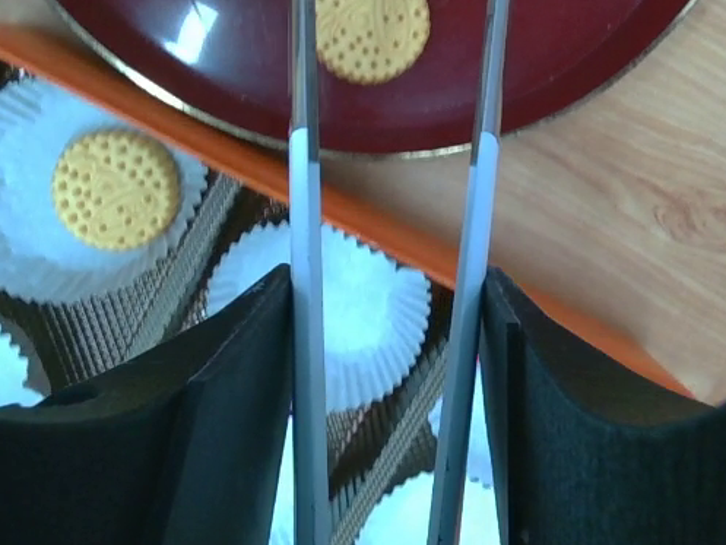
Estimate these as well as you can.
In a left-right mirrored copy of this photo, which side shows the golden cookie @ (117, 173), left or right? right
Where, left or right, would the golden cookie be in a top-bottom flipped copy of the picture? left
